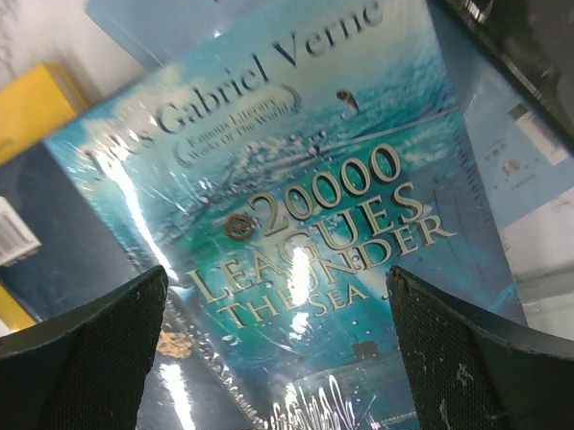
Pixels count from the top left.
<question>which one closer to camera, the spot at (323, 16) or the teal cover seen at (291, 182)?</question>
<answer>spot at (323, 16)</answer>
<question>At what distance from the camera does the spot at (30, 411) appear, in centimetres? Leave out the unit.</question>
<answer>6.7</answer>
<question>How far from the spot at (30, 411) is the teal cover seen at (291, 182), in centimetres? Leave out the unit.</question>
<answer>11.1</answer>
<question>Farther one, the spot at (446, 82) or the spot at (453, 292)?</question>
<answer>spot at (453, 292)</answer>
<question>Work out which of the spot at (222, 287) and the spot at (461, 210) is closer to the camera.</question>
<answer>spot at (461, 210)</answer>
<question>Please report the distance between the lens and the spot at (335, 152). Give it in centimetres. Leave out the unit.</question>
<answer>14.5</answer>
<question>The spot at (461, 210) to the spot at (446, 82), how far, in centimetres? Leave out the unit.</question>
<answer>5.0</answer>
